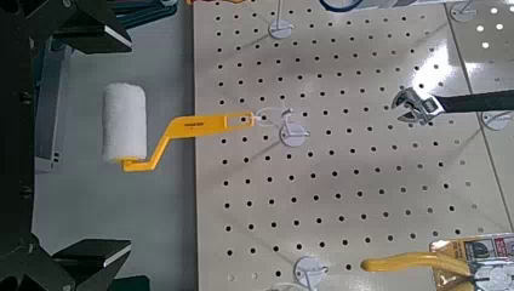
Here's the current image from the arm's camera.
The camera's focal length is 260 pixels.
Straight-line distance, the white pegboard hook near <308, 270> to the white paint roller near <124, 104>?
283 mm
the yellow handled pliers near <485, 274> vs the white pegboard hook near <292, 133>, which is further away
the white pegboard hook
